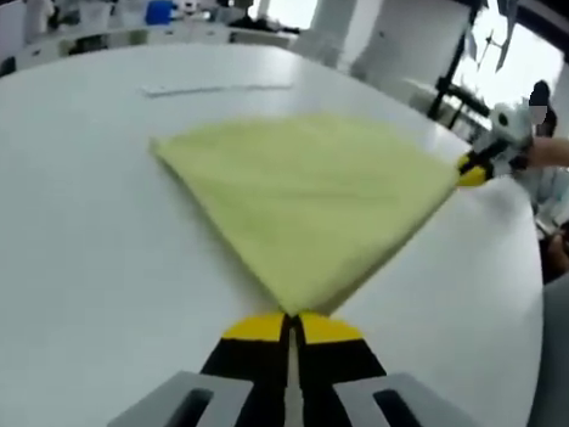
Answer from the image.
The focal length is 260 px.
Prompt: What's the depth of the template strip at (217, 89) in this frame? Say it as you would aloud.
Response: Forty centimetres.

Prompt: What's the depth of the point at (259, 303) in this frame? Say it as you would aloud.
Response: Fourteen centimetres.

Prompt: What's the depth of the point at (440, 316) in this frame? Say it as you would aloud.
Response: Sixteen centimetres.

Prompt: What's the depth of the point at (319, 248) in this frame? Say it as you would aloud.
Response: Seventeen centimetres.

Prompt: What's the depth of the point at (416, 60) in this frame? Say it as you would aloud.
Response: Three hundred sixty-two centimetres.

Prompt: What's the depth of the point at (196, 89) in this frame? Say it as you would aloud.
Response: Thirty-eight centimetres.

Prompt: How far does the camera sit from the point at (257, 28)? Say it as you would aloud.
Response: Two hundred twenty-six centimetres.

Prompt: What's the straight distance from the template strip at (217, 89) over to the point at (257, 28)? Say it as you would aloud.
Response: Two hundred fifty-eight centimetres.

